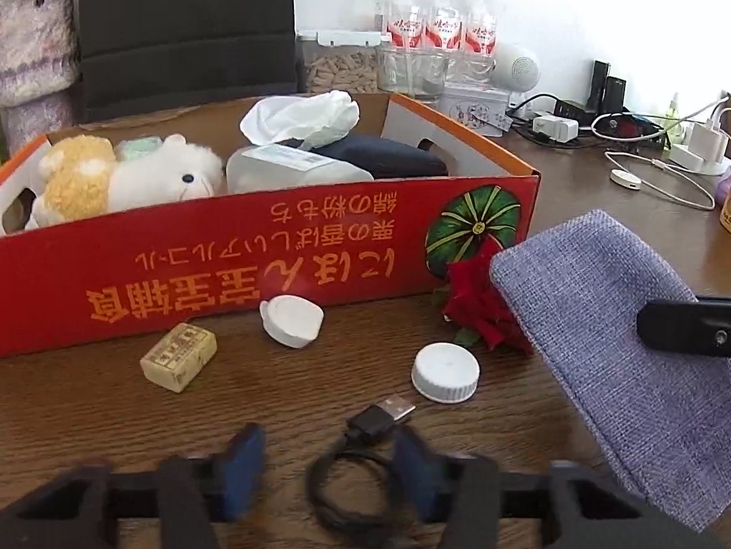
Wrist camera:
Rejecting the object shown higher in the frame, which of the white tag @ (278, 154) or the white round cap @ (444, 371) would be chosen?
The white round cap
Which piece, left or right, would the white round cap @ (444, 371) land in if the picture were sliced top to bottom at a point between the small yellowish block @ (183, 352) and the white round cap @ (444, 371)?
Right
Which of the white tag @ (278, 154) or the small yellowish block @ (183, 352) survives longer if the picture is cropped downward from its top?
The small yellowish block
